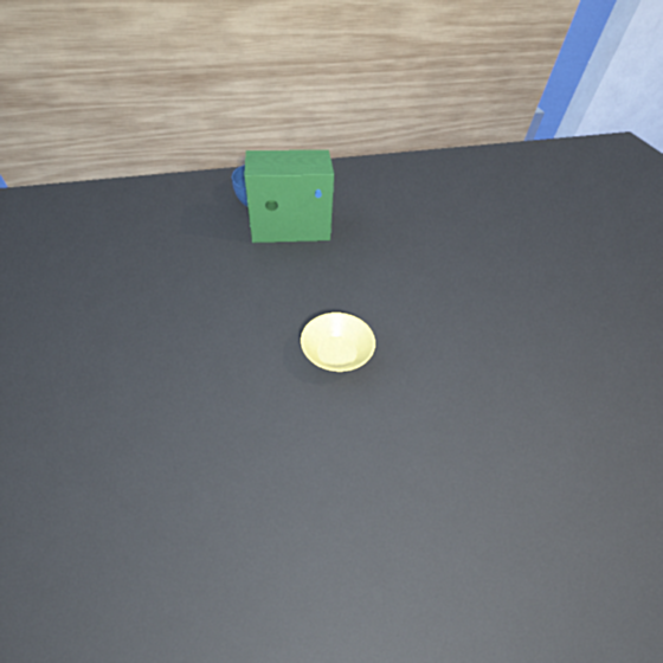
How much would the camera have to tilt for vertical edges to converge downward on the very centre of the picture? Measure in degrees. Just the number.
40

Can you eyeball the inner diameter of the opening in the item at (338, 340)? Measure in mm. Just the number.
79

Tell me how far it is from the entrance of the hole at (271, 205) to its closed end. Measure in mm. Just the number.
21

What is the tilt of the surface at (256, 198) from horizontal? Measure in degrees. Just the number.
90

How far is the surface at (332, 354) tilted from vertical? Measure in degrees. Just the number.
90

